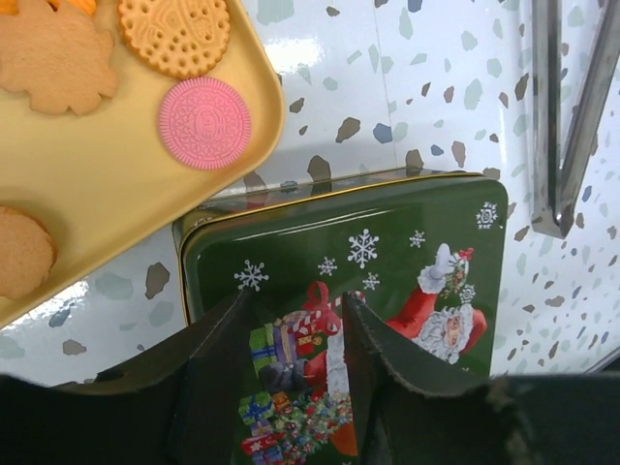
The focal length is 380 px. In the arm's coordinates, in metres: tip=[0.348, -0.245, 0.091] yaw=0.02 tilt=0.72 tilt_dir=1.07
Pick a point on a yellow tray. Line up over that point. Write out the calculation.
Yellow tray: pixel (95, 174)
Spot straight below the gripper: (286, 289)
Offset right in the image ≈ -0.071 m
Offset up in the image ≈ 0.044 m
Image right, in the arm's axes = (cos(yaw), sin(yaw)) = (cos(0.02), sin(0.02)) = (1.000, 0.020)
Image up, in the arm's axes = (-sin(yaw), cos(yaw)) = (-0.020, 1.000)
Move = offset right * image right + offset up * image up = -0.071 * (1.000, 0.020) + 0.044 * (-0.020, 1.000) = (-0.072, 0.043) m
Target = tip + move = (0.348, -0.245) + (-0.072, 0.043) = (0.276, -0.202) m
Distance to move = sqrt((-0.072)^2 + 0.043^2) = 0.084 m
Lined up before moving (within 0.02 m)? 0.084 >= 0.02, so no
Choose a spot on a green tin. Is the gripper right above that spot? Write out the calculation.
Green tin: pixel (412, 241)
Spot straight below the gripper: (286, 289)
Offset right in the image ≈ 0.063 m
Offset up in the image ≈ 0.014 m
Image right, in the arm's axes = (cos(yaw), sin(yaw)) = (cos(0.02), sin(0.02)) = (1.000, 0.020)
Image up, in the arm's axes = (-sin(yaw), cos(yaw)) = (-0.020, 1.000)
Move = offset right * image right + offset up * image up = 0.063 * (1.000, 0.020) + 0.014 * (-0.020, 1.000) = (0.063, 0.015) m
Target = tip + move = (0.348, -0.245) + (0.063, 0.015) = (0.411, -0.230) m
Distance to move = sqrt(0.063^2 + 0.015^2) = 0.065 m
Lined up (within 0.02 m)? 0.065 >= 0.02, so no
